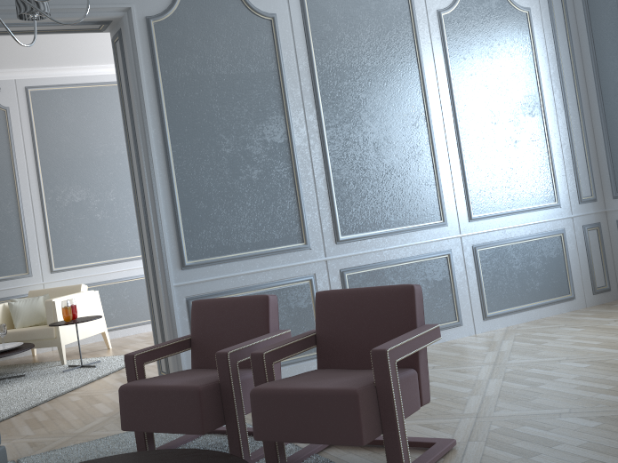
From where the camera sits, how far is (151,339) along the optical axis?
288 inches

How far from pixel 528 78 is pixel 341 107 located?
1.56 metres

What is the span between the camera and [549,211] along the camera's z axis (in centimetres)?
566

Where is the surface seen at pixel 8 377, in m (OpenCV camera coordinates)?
(-2.35, 1.14, 6.09)

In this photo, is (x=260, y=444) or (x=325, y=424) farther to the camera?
(x=260, y=444)

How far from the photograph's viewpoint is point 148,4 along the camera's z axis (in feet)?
14.4

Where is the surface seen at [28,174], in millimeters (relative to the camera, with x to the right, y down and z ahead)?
(-2720, -551, 7512)

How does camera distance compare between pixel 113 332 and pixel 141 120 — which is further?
pixel 113 332

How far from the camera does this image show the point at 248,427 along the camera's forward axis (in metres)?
3.58

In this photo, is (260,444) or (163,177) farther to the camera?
(163,177)

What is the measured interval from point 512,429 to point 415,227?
2.13 m

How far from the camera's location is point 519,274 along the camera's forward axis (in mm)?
5510

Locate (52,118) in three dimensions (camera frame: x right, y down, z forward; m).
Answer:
(-2.53, -1.12, 7.64)

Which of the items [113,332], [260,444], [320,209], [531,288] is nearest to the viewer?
[260,444]

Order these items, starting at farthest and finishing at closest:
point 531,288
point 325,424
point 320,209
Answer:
point 531,288 → point 320,209 → point 325,424

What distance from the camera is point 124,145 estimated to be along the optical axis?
7957 mm

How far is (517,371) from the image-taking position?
4.12 metres

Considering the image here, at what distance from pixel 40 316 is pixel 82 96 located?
2296mm

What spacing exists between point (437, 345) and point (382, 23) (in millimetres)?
2102

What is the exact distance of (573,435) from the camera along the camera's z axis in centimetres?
299

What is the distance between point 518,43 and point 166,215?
9.44 ft

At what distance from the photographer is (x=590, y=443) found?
2.87 meters

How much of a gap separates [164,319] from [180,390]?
139 centimetres
